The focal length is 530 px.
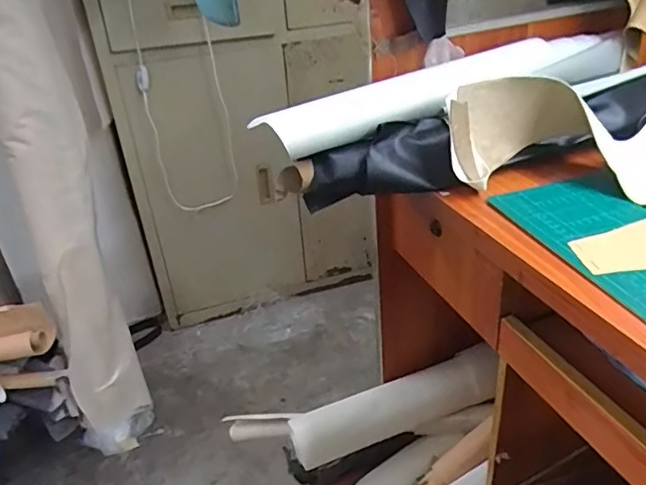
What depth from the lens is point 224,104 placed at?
1364mm

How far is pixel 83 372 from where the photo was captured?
1180 mm

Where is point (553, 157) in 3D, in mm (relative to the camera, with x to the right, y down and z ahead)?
(292, -108, 672)

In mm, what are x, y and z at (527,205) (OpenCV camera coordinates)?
(224, -41, 582)

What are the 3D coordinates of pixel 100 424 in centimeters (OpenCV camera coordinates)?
(-52.0, 42.7, 124.4)

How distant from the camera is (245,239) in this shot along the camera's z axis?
1597 mm

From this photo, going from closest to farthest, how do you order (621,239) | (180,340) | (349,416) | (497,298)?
(621,239) → (497,298) → (349,416) → (180,340)

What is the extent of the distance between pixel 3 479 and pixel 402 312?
985 mm

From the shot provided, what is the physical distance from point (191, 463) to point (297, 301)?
555 millimetres

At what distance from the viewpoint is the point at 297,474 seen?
3.111 ft

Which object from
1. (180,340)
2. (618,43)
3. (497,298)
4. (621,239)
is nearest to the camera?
(621,239)

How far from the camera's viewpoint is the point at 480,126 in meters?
0.626

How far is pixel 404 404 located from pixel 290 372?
54.9 cm

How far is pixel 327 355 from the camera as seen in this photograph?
1.404 metres

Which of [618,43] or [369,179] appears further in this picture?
[618,43]

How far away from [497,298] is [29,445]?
1135mm

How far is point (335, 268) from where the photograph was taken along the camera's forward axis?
5.607 ft

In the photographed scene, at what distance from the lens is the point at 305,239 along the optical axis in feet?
5.396

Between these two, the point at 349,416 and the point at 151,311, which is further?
the point at 151,311

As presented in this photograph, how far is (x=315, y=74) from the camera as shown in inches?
57.52

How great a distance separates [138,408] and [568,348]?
1.043 metres

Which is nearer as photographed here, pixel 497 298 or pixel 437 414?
pixel 497 298

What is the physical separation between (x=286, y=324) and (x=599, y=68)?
3.364 ft
